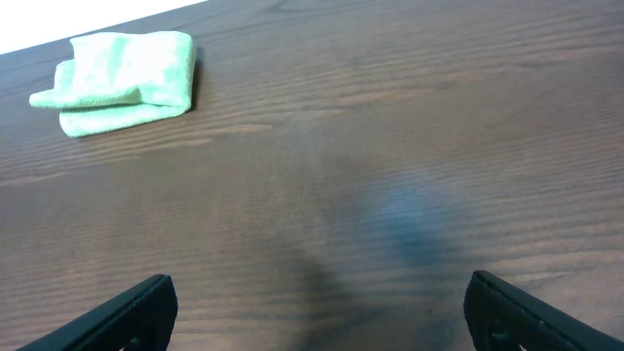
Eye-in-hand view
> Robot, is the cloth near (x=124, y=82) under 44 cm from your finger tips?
yes
